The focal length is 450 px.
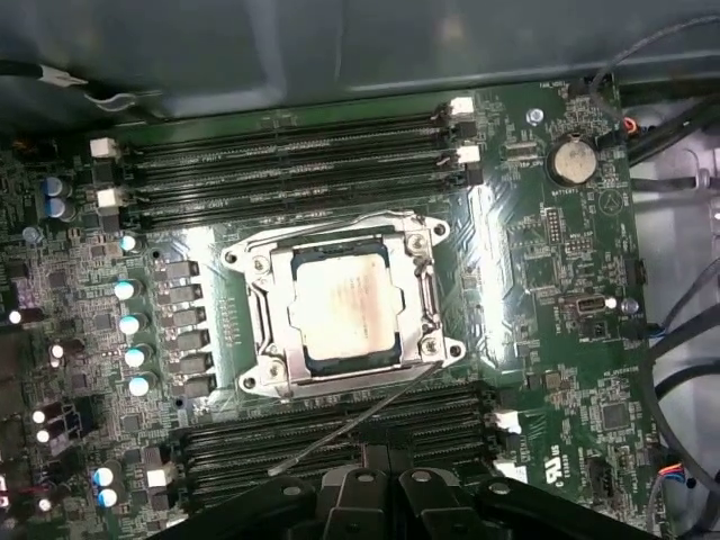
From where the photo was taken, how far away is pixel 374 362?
0.202 meters

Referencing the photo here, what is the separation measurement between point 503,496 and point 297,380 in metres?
0.115

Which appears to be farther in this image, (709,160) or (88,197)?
(709,160)

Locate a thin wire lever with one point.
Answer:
[360, 417]

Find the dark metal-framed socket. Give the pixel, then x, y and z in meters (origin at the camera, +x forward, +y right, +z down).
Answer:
(261, 326), at (0.198, -0.043, 0.022)

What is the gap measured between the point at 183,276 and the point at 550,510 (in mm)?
160

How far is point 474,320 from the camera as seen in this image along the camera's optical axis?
20.9 centimetres

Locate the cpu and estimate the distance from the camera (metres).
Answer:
(343, 309), 0.196 metres

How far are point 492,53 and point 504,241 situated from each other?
0.266 feet

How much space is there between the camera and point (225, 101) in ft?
0.629

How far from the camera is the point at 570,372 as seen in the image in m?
0.214

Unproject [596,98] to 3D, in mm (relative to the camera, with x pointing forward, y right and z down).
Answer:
(203, 110, -82)

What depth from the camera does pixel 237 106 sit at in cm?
19.6

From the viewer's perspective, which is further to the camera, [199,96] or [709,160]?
[709,160]

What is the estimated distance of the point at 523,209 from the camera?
21.0 centimetres

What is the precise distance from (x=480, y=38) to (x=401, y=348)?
0.129 metres

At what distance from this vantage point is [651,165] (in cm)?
23.2

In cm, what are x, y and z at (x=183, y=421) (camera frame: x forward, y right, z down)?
(20.0, -7.8, 6.5)

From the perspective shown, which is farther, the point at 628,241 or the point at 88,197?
the point at 628,241

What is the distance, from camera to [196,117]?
7.80 inches

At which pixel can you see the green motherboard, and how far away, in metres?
(540, 282), 0.212 metres
